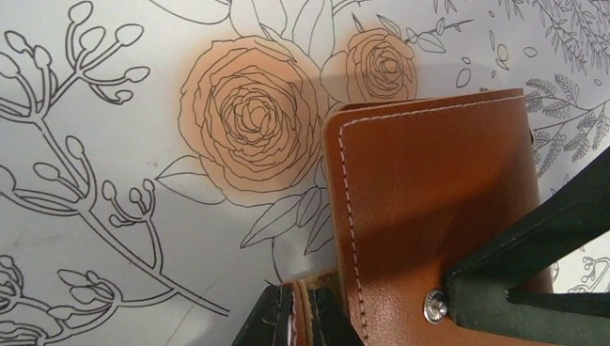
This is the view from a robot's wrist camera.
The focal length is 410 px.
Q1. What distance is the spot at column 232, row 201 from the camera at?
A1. 0.094 meters or so.

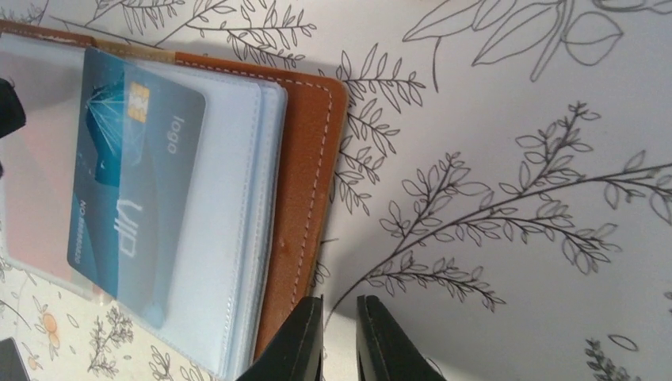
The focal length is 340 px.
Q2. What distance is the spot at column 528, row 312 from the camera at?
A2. 0.078 meters or so.

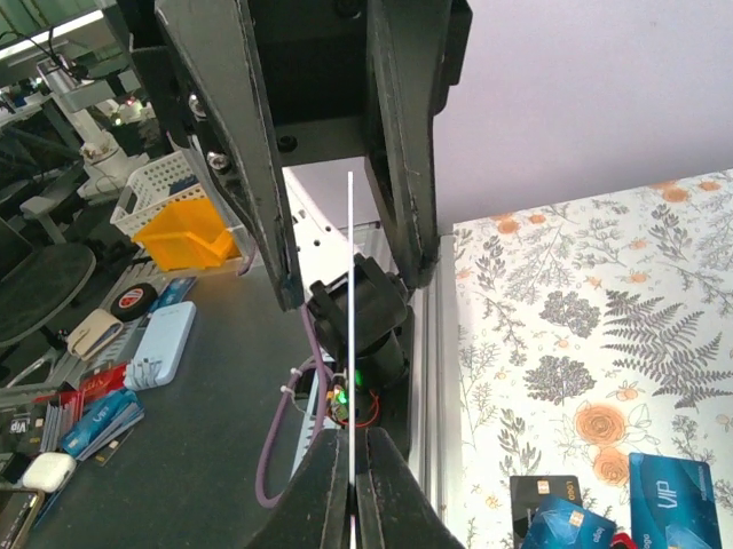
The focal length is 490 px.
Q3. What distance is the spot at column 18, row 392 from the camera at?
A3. 0.687 meters or so.

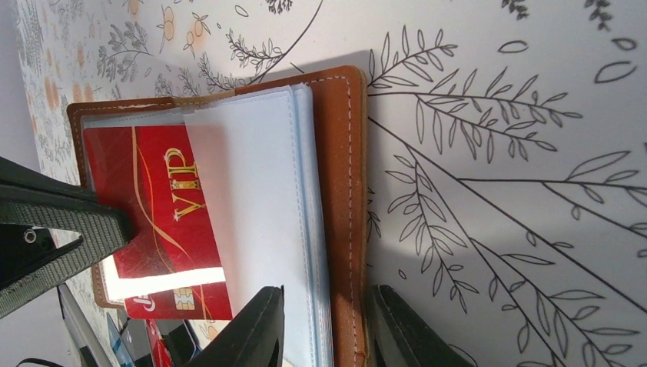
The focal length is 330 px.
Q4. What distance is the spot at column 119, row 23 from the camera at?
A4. 0.205 meters or so.

